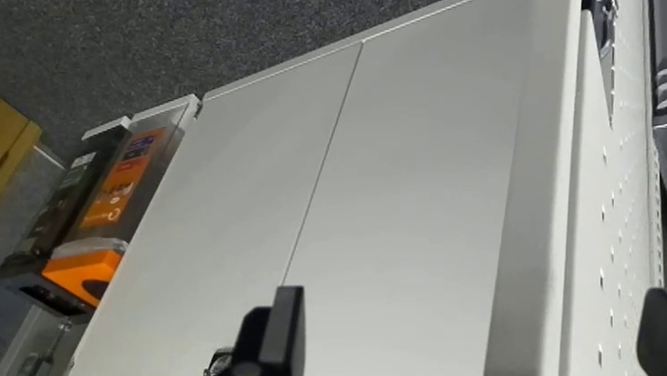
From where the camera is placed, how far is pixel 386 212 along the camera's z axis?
1205mm

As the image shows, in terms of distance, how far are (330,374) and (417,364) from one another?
167mm

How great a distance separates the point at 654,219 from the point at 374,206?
51.8 cm

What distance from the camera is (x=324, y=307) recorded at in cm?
113.9

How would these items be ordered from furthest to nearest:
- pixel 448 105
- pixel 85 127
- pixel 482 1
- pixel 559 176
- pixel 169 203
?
pixel 85 127, pixel 169 203, pixel 482 1, pixel 448 105, pixel 559 176

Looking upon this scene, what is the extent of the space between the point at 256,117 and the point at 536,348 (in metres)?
1.667

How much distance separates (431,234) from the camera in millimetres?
1096

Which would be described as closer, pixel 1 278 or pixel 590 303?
pixel 590 303

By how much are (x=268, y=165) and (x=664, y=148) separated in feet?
2.979

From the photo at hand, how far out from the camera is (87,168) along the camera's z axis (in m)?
2.213

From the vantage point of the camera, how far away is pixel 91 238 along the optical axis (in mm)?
1858

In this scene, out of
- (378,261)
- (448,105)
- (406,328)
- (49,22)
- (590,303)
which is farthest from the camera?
(49,22)

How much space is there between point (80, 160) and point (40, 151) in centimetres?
41.9

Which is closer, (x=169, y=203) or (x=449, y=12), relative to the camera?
(x=449, y=12)

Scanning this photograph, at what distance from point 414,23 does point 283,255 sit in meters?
0.706

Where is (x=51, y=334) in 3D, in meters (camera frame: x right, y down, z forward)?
(-1.043, 0.547, 2.277)

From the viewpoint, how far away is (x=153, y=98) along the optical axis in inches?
86.47

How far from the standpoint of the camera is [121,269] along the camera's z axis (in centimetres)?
170.6

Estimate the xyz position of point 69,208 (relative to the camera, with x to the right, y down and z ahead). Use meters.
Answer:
(-0.879, 0.072, 2.082)

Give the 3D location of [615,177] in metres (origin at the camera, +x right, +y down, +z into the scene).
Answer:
(0.171, -0.006, 0.370)

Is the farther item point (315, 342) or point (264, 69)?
point (264, 69)

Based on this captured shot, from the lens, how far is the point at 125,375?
4.530 ft

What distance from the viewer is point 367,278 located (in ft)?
3.685
